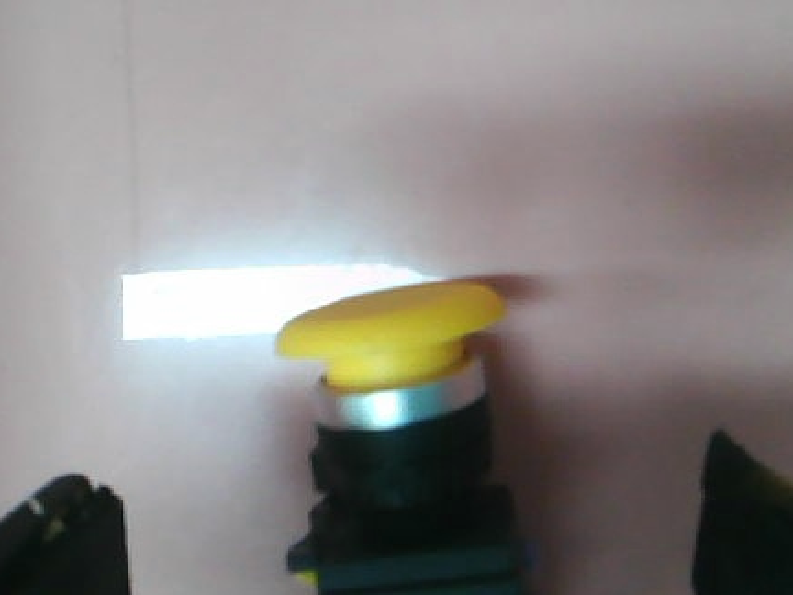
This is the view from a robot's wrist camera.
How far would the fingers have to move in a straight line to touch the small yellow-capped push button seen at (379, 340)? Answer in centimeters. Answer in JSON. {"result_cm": 3.3}
